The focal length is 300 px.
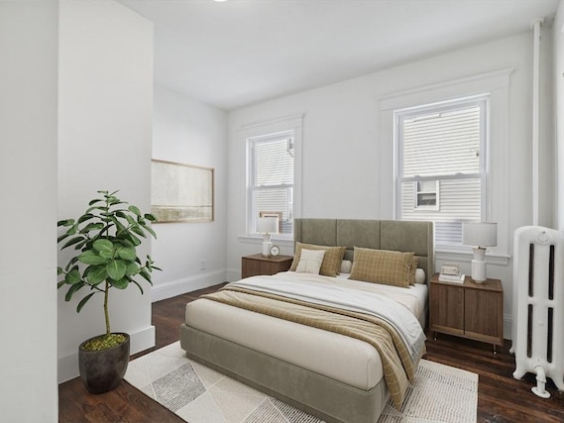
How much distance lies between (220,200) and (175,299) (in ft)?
5.60

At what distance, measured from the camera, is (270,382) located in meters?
1.95

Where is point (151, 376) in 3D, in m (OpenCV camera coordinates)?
(-0.98, 1.24, 2.27)

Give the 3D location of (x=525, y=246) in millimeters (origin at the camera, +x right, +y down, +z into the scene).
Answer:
(1809, 257, 2132)

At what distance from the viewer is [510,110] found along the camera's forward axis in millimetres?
2821

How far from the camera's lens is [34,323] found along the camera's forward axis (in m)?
0.48

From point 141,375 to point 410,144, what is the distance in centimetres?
351

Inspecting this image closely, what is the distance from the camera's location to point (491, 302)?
2.51 m

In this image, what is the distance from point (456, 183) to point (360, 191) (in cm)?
108

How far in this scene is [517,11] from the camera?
2.46 meters

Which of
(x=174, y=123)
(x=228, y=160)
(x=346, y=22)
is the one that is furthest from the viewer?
(x=228, y=160)

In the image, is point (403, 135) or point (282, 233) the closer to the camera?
point (403, 135)

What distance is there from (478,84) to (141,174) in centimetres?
343

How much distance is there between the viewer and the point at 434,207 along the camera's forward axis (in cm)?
333

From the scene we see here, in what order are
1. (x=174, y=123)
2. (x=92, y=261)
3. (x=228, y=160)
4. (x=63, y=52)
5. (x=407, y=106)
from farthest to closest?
(x=228, y=160) > (x=174, y=123) > (x=407, y=106) > (x=63, y=52) > (x=92, y=261)

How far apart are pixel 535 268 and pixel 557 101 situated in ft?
4.67

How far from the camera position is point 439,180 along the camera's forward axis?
3290mm

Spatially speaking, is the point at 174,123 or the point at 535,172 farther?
the point at 174,123

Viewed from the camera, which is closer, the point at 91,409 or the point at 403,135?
the point at 91,409

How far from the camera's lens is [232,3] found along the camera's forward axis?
8.20ft

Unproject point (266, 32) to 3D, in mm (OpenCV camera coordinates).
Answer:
(-150, -1731, 2880)

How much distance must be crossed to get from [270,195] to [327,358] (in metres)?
3.26

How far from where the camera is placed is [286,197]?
15.0ft
